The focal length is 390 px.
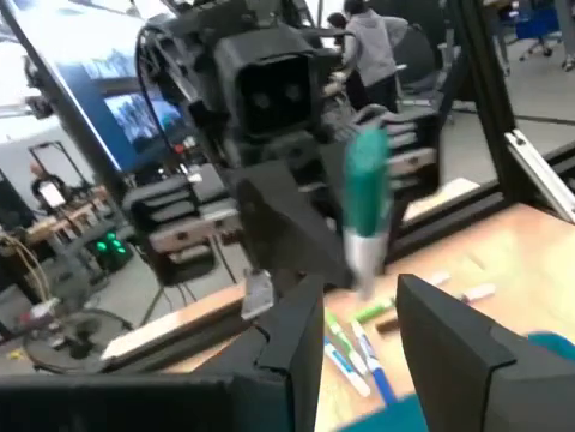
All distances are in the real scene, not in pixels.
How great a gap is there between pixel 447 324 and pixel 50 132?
557.7 cm

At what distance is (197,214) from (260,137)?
5.6cm

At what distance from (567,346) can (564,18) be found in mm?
4418

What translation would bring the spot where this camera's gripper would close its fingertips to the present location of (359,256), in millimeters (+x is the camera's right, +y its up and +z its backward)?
(6, 6, -28)

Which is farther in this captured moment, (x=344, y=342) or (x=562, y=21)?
(x=562, y=21)

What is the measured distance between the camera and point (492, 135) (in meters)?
0.510

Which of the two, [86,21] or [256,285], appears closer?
[256,285]

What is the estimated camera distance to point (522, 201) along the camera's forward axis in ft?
1.741

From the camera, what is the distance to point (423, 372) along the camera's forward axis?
83mm

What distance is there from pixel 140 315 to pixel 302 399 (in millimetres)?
3299

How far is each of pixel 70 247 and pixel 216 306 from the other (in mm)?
4267

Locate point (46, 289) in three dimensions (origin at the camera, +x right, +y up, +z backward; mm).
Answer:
(-2483, -763, -4191)

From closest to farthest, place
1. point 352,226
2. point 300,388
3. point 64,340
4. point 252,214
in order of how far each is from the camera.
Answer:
point 300,388, point 352,226, point 252,214, point 64,340

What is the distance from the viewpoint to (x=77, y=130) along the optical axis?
874 millimetres

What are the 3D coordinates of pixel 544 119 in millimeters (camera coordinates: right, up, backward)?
(1961, 738, -2791)

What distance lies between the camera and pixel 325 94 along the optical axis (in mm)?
229

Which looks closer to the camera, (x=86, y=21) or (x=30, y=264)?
(x=86, y=21)

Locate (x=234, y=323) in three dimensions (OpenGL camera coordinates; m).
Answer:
(-0.078, -0.159, -0.582)

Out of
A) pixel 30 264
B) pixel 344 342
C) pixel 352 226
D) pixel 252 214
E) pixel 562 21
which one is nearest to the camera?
pixel 352 226

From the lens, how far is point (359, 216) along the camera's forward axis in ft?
0.382

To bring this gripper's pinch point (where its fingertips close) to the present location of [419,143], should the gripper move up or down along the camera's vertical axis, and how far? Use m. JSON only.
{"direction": "up", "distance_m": 0.064}

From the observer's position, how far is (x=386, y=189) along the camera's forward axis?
0.111 m

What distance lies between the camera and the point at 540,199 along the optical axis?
0.514 metres

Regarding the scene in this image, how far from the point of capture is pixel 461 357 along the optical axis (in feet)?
0.211

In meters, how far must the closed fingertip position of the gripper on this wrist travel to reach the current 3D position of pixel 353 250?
0.029

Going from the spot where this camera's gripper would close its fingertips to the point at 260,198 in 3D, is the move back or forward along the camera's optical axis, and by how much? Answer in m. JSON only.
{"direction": "forward", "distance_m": 0.081}

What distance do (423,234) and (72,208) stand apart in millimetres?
4831
